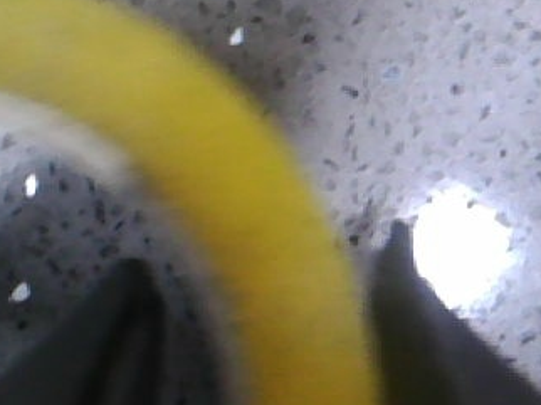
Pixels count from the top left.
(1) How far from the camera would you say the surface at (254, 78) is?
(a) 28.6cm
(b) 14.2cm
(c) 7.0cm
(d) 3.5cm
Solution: (b)
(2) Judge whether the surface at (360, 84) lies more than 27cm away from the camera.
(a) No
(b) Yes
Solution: (a)
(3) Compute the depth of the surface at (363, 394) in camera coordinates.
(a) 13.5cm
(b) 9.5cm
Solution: (b)
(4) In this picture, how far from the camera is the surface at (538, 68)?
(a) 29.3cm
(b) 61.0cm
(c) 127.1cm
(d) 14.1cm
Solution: (d)
